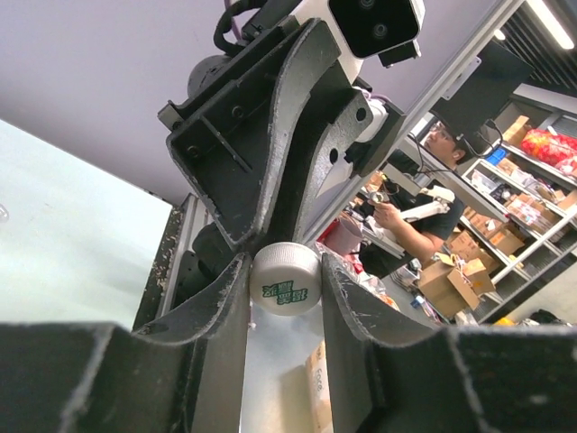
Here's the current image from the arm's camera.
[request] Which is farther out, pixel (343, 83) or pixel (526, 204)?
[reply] Pixel (526, 204)
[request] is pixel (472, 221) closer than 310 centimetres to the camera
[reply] No
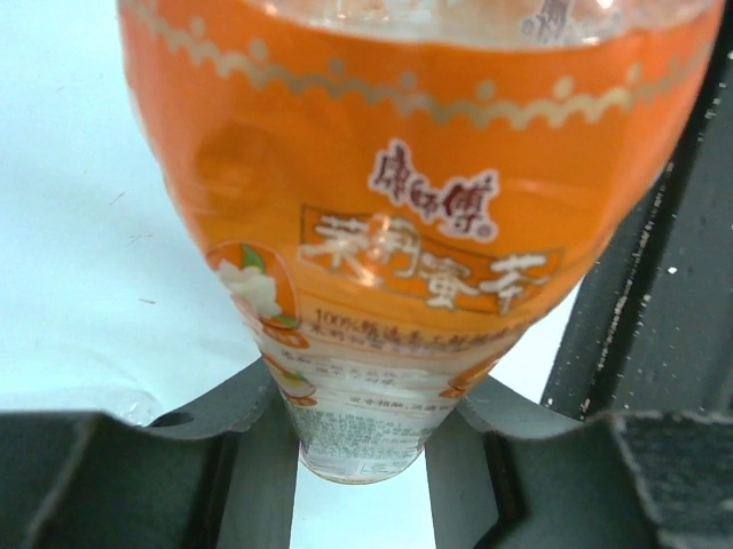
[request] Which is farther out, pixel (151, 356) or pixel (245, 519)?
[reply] Pixel (151, 356)
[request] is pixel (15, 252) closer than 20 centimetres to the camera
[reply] No
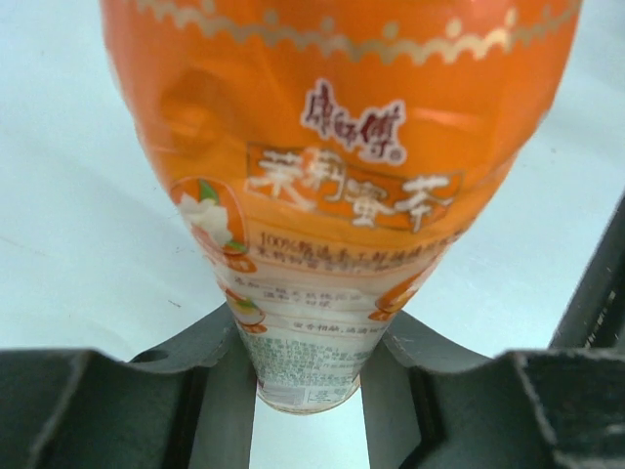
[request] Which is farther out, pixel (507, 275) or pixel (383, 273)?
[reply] Pixel (507, 275)
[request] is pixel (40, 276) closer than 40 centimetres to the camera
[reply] Yes
